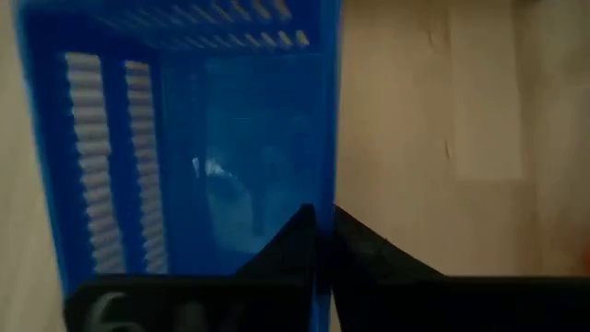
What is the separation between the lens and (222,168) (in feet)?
0.531

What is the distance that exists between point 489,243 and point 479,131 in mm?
71

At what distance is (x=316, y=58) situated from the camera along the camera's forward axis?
0.481 ft

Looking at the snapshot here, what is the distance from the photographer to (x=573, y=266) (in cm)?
17.1

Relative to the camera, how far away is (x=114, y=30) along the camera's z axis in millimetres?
130

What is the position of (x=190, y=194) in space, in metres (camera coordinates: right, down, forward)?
(-0.059, 0.014, 0.166)

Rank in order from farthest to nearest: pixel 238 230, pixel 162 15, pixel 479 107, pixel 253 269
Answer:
1. pixel 479 107
2. pixel 238 230
3. pixel 162 15
4. pixel 253 269

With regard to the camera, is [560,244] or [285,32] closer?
[285,32]

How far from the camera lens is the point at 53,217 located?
0.393ft

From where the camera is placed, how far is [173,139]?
16.1 centimetres

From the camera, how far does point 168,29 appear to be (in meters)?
0.132

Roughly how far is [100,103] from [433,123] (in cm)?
19.0

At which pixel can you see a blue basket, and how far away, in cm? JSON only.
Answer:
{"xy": [198, 137], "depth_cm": 16.0}

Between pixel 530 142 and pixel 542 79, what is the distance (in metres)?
0.046

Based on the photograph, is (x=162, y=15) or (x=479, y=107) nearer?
(x=162, y=15)

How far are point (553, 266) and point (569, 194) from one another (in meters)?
0.046

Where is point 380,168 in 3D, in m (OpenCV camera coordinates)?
(0.054, 0.000, 0.193)

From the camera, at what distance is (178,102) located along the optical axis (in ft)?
0.516
